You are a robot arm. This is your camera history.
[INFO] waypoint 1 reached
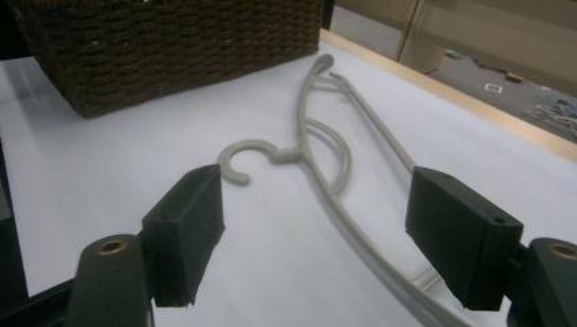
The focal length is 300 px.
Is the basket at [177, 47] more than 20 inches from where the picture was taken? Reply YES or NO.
NO

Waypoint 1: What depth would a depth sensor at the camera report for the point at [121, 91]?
13 inches

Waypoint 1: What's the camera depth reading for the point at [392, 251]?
9 inches

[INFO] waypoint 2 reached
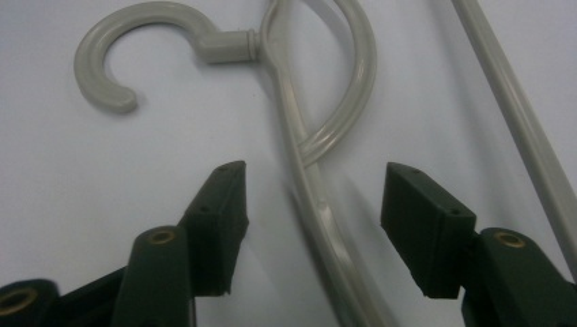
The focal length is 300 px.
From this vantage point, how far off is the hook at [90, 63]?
5 inches

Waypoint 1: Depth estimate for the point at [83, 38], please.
12 inches

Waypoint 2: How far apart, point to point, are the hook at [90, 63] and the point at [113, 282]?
4 inches

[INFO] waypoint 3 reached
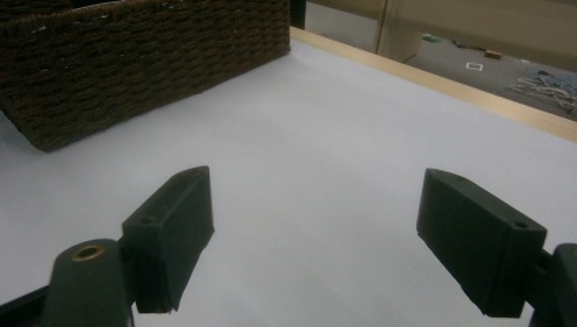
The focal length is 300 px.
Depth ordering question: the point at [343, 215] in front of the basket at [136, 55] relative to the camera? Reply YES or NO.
YES

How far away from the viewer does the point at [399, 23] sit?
64 inches

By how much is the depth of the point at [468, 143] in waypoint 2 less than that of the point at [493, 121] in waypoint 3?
9 inches

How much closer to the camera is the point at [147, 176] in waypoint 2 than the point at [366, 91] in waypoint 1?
12 inches

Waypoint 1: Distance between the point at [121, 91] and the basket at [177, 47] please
3 inches

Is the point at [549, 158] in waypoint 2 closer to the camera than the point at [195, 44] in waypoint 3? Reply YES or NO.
YES

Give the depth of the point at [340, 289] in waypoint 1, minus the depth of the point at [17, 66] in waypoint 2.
3 inches

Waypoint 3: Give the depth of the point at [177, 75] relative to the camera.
15 inches

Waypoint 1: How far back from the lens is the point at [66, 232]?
9 inches

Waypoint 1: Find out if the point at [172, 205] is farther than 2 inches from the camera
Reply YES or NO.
YES

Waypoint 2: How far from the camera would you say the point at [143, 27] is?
6 inches

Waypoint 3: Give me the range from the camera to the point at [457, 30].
57 inches

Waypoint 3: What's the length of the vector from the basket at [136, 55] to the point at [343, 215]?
11 inches

